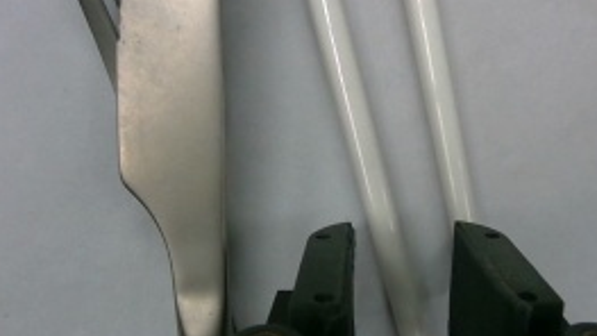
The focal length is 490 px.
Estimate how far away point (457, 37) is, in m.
0.114
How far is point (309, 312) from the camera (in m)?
0.071
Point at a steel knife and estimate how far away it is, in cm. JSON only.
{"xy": [173, 128], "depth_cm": 9.6}
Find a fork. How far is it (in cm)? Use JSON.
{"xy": [91, 1], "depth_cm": 10.8}
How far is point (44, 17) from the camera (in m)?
0.110
